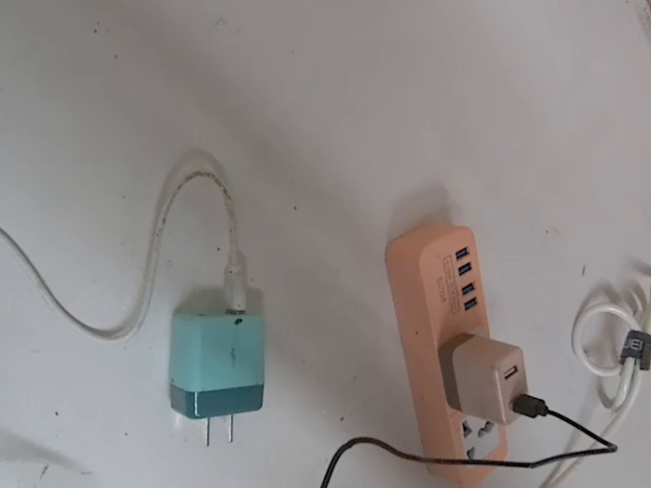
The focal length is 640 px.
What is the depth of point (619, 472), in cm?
59.7
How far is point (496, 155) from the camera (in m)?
0.441
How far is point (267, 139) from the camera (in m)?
0.329
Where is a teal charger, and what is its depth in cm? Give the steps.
Location: (216, 342)
Edges: (217, 314), (217, 416)
Span in pixels = 416 - 314 = 102 px
Physical span ~ 4.5 cm
Depth = focal length * physical span / span in pixels = 640 * 4.5 / 102 = 28.2 cm
